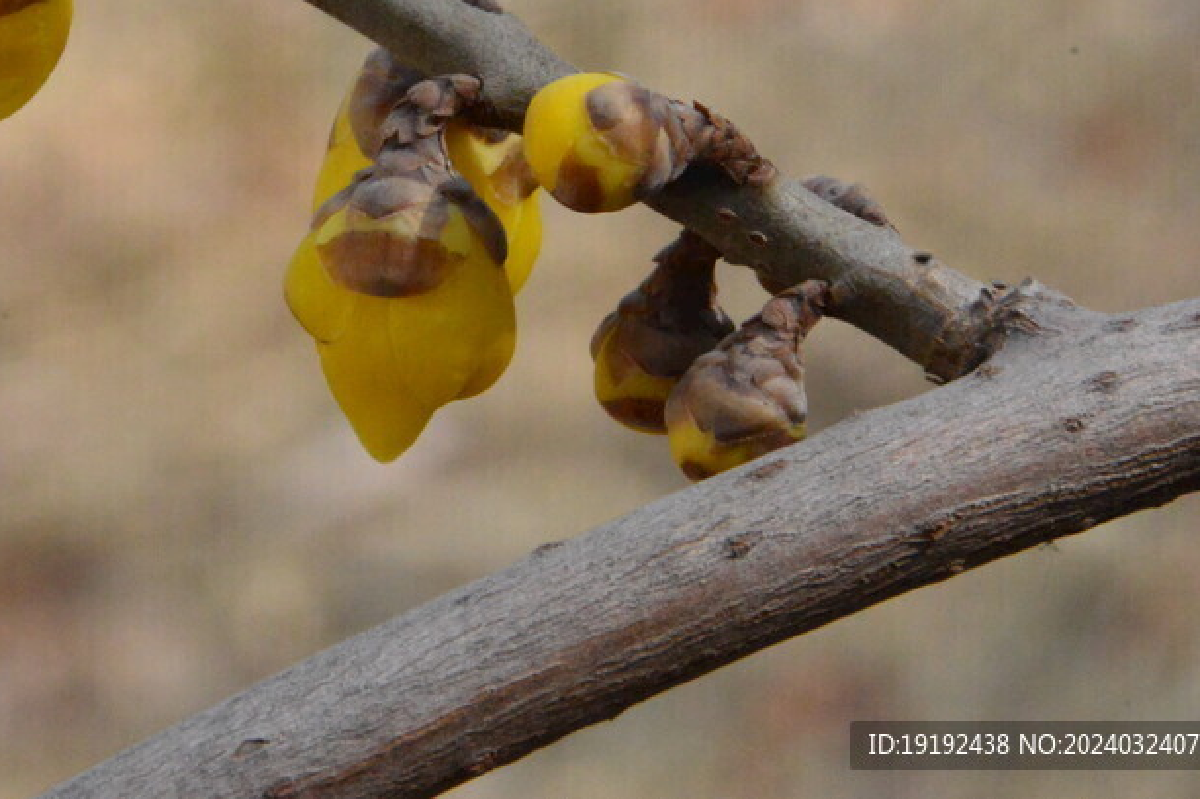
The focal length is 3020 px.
Input: what length is the yellow flower bud seen at 404,286
Output: 16 mm.
Input: What gripper opening do I need for the yellow flower bud seen at 404,286?
Output: 10 mm.
Input: Can you tell how far the yellow flower bud seen at 404,286 is from the camera?
A: 488 mm
B: 253 mm
C: 68 mm
D: 132 mm
Output: D
